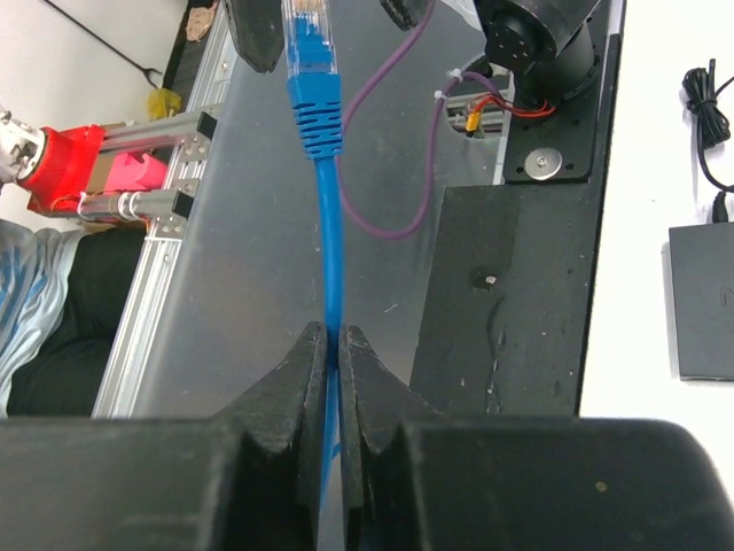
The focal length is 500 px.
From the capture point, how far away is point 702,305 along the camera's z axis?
1.056ft

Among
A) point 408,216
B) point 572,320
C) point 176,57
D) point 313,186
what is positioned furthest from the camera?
point 176,57

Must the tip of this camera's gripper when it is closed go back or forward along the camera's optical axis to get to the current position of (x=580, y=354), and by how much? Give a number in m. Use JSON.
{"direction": "forward", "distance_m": 0.224}

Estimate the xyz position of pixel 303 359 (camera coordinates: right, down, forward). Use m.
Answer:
(-0.014, 0.019, 0.111)

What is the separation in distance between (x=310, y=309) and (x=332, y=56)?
0.40m

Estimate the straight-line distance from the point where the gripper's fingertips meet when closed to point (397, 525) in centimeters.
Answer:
11.4

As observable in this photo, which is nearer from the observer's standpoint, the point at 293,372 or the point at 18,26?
the point at 293,372

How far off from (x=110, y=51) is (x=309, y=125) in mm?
2414

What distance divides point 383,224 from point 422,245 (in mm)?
52

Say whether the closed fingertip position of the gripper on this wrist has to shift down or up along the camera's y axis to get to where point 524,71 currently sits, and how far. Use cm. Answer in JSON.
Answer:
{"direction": "up", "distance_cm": 17.0}

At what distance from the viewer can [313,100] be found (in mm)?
131

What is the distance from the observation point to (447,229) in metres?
0.46

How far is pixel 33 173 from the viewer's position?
2.566ft

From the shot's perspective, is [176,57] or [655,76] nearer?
[655,76]

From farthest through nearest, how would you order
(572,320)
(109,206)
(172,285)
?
(109,206) > (172,285) > (572,320)

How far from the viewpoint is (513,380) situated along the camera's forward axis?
1.280ft

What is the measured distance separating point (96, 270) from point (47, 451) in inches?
38.13

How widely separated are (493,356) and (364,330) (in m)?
0.13

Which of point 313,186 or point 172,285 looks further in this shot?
point 172,285

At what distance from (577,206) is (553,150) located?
5.2 centimetres

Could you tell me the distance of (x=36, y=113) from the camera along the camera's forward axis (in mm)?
1849

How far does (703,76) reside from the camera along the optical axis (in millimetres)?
363

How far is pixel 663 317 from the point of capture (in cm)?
35.3

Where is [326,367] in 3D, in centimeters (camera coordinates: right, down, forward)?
(-0.9, 2.0, 10.6)

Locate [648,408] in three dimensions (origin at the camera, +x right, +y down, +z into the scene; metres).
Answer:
(0.189, 0.089, 0.342)

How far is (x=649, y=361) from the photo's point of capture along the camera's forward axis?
0.35 m

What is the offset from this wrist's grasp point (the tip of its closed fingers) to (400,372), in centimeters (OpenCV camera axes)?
(4.0, 6.7, 29.3)
